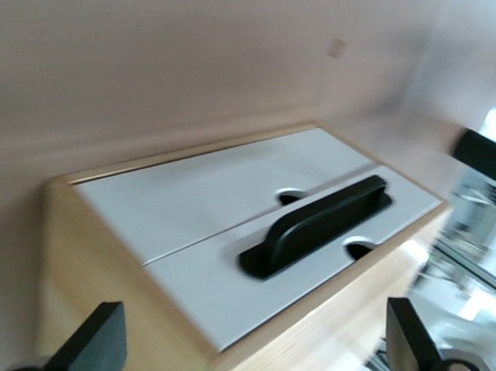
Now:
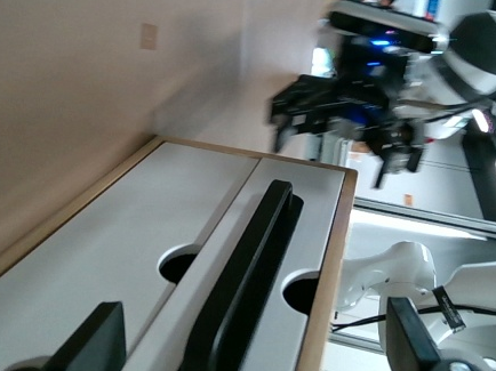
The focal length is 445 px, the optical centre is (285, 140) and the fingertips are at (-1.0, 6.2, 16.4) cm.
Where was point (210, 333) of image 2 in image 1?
[285, 227]
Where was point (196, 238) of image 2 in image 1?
[307, 189]
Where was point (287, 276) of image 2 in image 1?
[353, 237]
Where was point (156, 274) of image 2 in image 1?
[272, 196]
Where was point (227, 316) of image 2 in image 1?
[299, 224]
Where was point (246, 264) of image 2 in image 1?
[326, 206]
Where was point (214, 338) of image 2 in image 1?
[286, 230]
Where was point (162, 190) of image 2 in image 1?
[301, 154]
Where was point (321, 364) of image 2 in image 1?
[345, 288]
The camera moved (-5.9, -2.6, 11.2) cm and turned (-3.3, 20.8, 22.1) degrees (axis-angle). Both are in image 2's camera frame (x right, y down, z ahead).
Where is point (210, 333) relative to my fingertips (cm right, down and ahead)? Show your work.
Match in image 1: (285, 227)
Lens distortion: small
Without the rotation = (285, 227) rotated by (3.3, -20.8, -22.1) degrees = (152, 230)
Shift in y = 230 − 333 = -103 px
Pixels from centre = 230 − 140 = 90 px
Depth = (focal length × move down − pixels from centre × move ahead) ÷ shift = (445 × (-2.6) − 90 × 11.2) ÷ (-103) = (-1157 − 1008) ÷ (-103) = -2165 ÷ (-103) = 21.0 cm
Right of the camera ≈ -3.6 cm
Down from the camera ≈ 9.3 cm
Offset = (right, down, depth) − fingertips = (-3.6, 9.3, 21.0) − (-1.0, 6.2, 16.4) = (-2.6, 3.1, 4.6) cm
Between the fingers? no
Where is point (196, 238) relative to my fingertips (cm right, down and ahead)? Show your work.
Match in image 1: (307, 189)
Lens distortion: small
Without the rotation = (307, 189) rotated by (3.3, -20.8, -22.1) degrees = (158, 185)
Shift in y = 185 − 238 = -53 px
Pixels from centre = 185 − 140 = 45 px
Depth = (focal length × move down − pixels from centre × move ahead) ÷ shift = (445 × (-2.6) − 45 × 11.2) ÷ (-53) = (-1157 − 504) ÷ (-53) = -1661 ÷ (-53) = 31.3 cm
Right of the camera = (x − centre x) × depth ÷ focal length = (196 − 285) × 31.3 ÷ 445 = -6.3 cm
Down from the camera = (y − centre y) × depth ÷ focal length = (238 − 140) × 31.3 ÷ 445 = 6.9 cm
Offset = (right, down, depth) − fingertips = (-6.3, 6.9, 31.3) − (-1.0, 6.2, 16.4) = (-5.3, 0.7, 14.9) cm
Between the fingers? no
